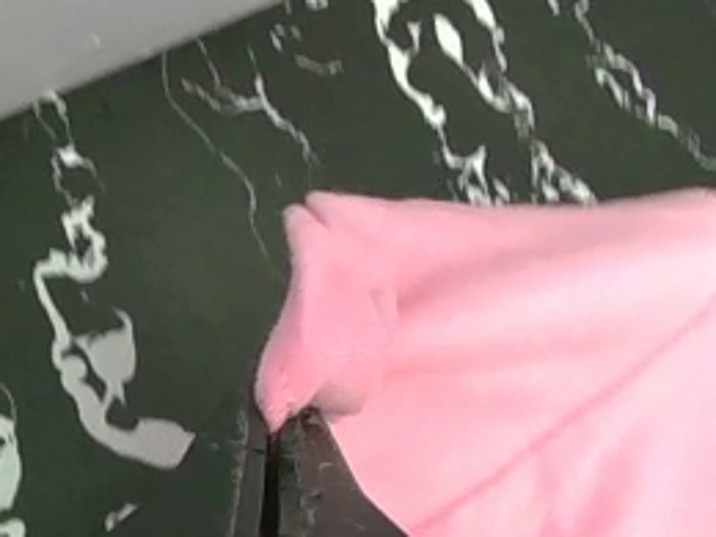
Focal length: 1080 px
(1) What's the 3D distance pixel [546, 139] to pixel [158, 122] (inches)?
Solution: about 4.5 in
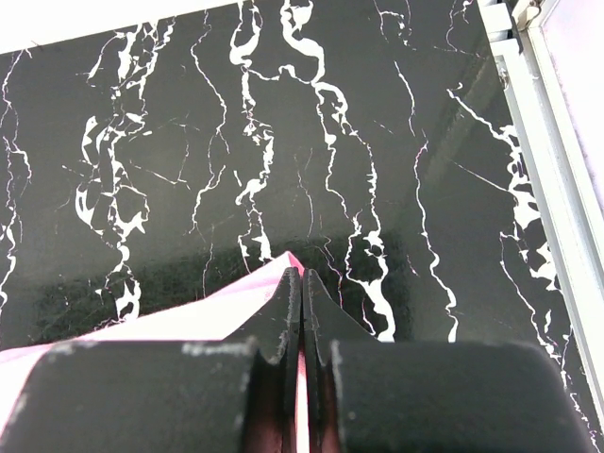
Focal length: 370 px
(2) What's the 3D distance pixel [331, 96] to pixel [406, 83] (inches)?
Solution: about 1.9 in
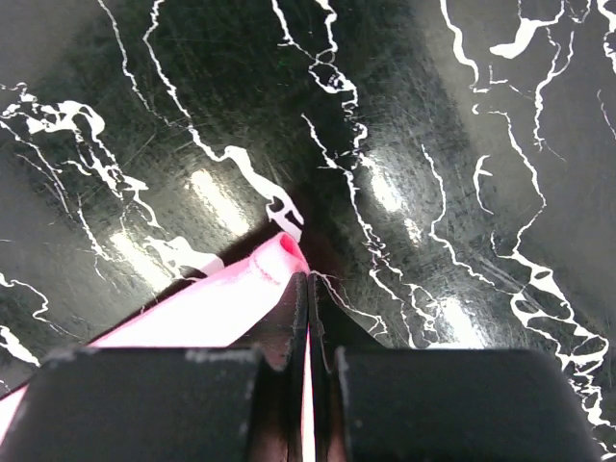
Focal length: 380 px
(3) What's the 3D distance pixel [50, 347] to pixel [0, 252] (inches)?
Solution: about 2.5 in
